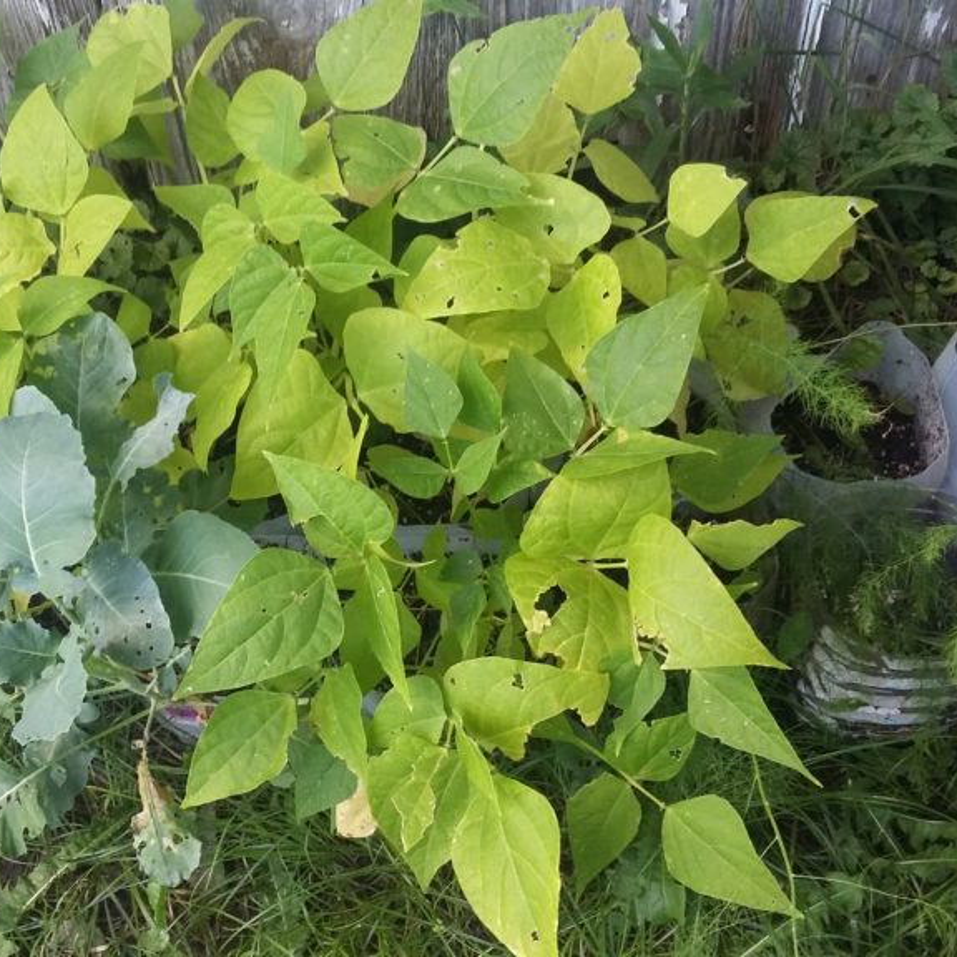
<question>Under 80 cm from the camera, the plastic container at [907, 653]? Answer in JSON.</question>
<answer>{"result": false}</answer>
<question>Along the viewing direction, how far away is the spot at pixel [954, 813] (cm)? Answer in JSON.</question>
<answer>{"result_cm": 130.7}</answer>
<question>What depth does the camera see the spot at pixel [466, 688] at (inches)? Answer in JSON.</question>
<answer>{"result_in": 41.9}</answer>
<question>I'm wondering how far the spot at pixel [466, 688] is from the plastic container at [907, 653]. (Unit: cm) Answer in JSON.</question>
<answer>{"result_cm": 36.9}</answer>
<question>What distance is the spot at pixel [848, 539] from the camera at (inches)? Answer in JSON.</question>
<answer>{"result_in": 49.5}</answer>
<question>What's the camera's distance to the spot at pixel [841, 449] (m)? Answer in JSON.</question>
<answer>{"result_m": 1.329}</answer>
